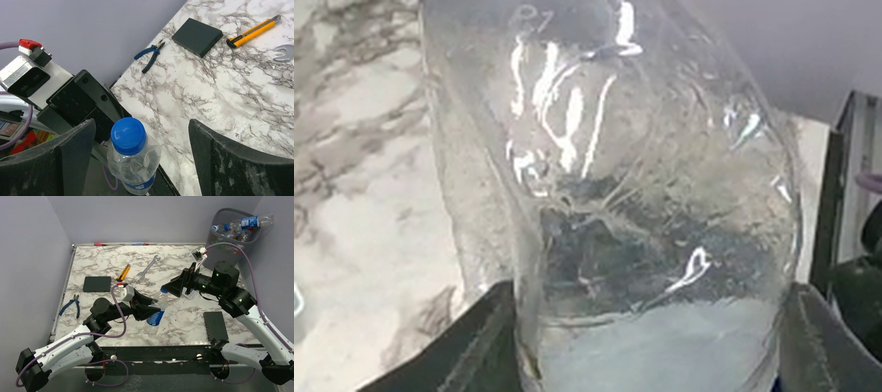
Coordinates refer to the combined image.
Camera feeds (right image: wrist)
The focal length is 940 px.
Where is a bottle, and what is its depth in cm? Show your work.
Pixel: (632, 321)
Edges: (515, 281), (798, 223)
Span in the image = sqrt((798 - 515)^2 + (281 - 223)^2) = 289 px
True span ≈ 4.2 cm
Depth = focal length * true span / span in the image = 940 * 4.2 / 289 = 13.7 cm
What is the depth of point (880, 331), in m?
0.495
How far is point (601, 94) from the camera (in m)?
0.121
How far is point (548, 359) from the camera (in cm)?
12.8
